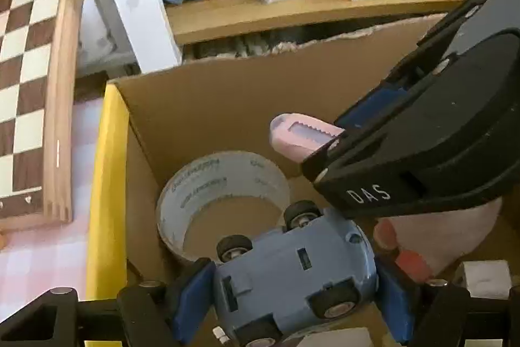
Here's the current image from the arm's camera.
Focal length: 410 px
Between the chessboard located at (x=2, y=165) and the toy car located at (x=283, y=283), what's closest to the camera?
Going with the toy car.

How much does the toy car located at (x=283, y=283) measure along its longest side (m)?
Best guess, 0.055 m.

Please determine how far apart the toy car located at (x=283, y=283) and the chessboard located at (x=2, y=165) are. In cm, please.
25.8 cm

